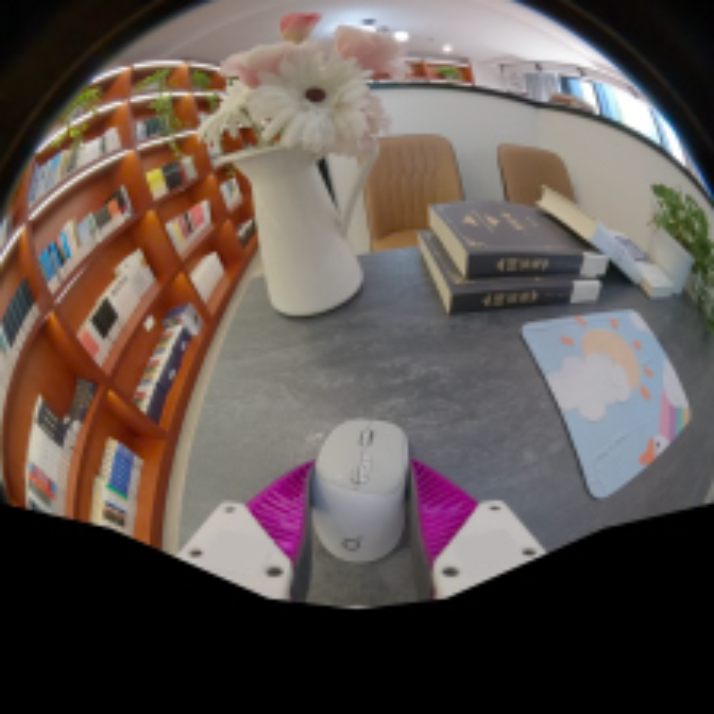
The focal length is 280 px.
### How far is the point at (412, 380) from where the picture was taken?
Measured from the camera, the point at (412, 380) is 24.8 cm away.

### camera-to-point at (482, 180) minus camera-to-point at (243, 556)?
The depth gap between the point at (243, 556) and the farther point at (482, 180) is 97.4 cm.

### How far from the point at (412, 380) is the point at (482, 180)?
The point at (482, 180) and the point at (412, 380) are 129.9 cm apart.

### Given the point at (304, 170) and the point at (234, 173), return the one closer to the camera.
Comparing the point at (304, 170) and the point at (234, 173), the smaller distance from the camera belongs to the point at (304, 170).

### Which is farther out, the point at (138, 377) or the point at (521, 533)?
Between the point at (138, 377) and the point at (521, 533), the object deeper in the scene is the point at (138, 377).

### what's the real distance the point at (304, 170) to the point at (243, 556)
Going straight from the point at (304, 170) to the point at (243, 556) covers 30.4 cm.

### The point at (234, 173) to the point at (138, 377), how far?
The actual distance between the point at (234, 173) and the point at (138, 377) is close to 217.4 cm.

